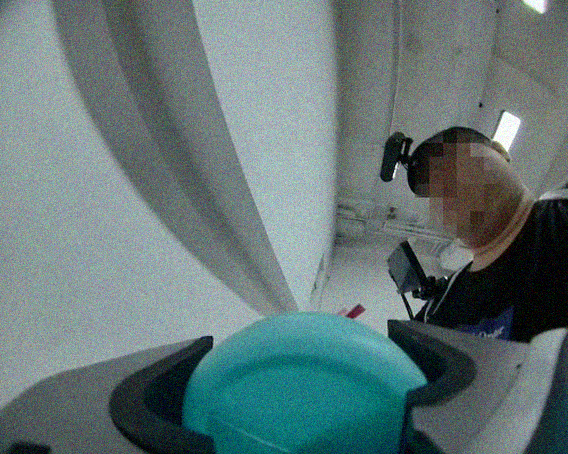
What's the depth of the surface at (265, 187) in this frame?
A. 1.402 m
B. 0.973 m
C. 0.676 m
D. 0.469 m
D. 0.469 m
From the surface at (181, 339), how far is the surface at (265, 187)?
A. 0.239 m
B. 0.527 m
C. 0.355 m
B. 0.527 m
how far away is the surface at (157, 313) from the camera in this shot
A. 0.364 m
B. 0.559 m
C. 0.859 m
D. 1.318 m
A. 0.364 m
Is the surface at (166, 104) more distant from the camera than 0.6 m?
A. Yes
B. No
B. No
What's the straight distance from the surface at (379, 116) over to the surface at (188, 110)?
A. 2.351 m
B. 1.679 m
B. 1.679 m
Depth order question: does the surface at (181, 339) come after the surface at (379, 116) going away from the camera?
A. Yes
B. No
B. No
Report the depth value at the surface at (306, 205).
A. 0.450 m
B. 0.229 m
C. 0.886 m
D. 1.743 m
C. 0.886 m
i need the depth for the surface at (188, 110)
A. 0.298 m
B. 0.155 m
A. 0.298 m
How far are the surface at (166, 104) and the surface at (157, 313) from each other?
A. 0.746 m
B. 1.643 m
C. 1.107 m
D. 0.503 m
D. 0.503 m
